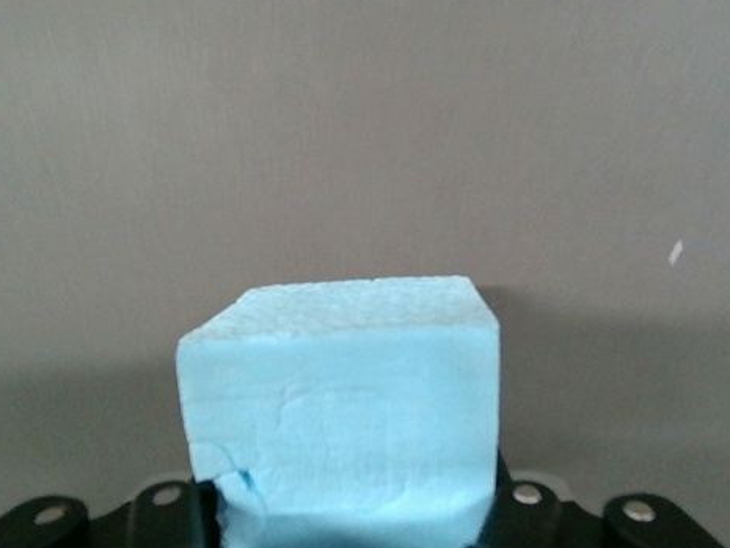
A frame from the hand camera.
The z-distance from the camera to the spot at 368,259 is 19.3 cm.
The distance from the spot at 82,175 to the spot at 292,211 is 7.1 cm.
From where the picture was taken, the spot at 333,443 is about 12.1 cm away.
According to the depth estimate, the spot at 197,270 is 19.9 cm from the camera.
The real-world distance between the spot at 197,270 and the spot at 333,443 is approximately 9.9 cm.
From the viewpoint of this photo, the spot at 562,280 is 18.7 cm away.
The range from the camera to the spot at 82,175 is 20.0 cm.
